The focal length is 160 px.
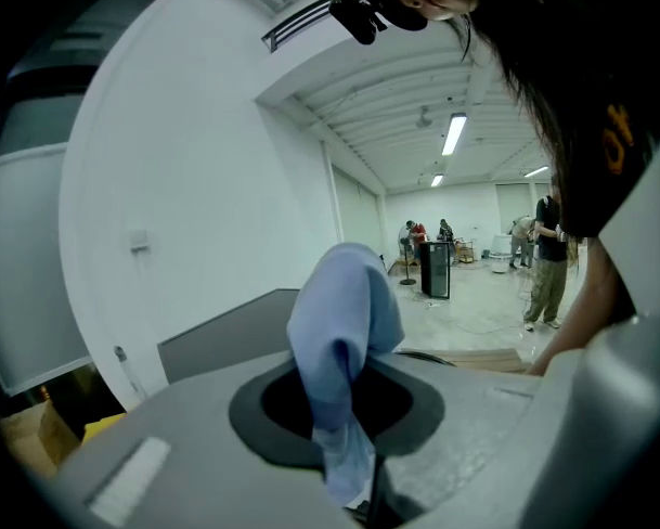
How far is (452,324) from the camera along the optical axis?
182.9 cm

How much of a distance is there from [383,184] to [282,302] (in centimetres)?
514.7

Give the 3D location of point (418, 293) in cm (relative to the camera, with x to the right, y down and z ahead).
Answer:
(176.1, 56.8, 299.4)

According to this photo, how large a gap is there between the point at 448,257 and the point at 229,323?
3.009m

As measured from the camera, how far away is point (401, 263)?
465.9cm

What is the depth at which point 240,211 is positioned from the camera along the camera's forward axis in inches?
36.91

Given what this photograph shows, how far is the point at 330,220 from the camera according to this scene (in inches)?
77.15

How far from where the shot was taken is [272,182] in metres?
1.175

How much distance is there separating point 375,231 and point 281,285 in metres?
3.652

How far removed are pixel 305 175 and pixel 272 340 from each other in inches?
64.17

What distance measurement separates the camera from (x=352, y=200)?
3034 mm

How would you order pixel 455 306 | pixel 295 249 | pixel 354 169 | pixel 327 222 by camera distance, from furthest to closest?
pixel 354 169 → pixel 455 306 → pixel 327 222 → pixel 295 249

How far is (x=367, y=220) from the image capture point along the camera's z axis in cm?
378.3

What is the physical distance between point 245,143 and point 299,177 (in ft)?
2.013

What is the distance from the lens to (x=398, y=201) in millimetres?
4875

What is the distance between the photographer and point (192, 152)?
64.0 cm

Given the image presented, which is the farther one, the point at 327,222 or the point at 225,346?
the point at 327,222

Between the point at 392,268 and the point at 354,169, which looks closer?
the point at 354,169

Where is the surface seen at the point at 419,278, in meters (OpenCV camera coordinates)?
(2.238, 0.335, 3.778)

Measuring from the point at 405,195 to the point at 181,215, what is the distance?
18.184 ft

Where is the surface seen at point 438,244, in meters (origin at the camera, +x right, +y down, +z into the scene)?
(1.806, -0.337, 2.439)

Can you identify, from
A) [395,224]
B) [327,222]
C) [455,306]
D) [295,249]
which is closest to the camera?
[295,249]

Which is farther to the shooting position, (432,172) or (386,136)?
(432,172)
